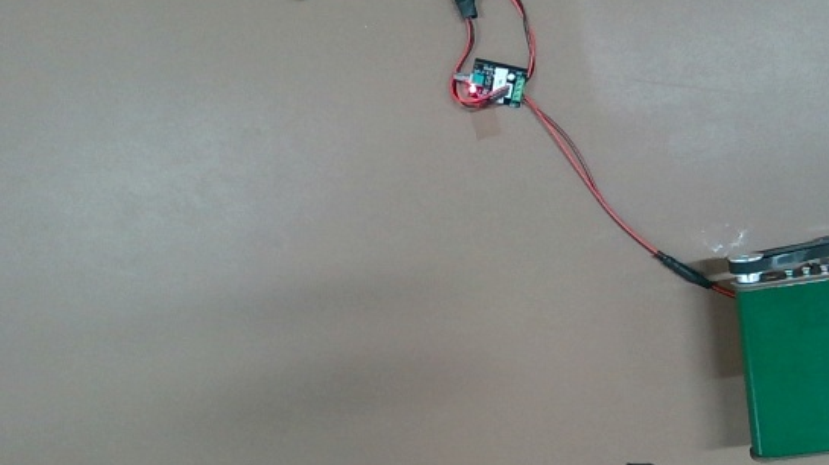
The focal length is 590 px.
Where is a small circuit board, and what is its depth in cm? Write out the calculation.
Pixel: (489, 76)
Opposite edges: (469, 75), (523, 89)
Size in pixels = √((523 - 469)² + (89 - 75)²) = 56 px
Real size ≈ 5.1 cm
Distance from the camera = focal length × real size / size in pixels = 590 × 5.1 / 56 = 53.7 cm
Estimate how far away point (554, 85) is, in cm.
53.7
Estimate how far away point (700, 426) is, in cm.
57.5
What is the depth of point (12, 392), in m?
0.620
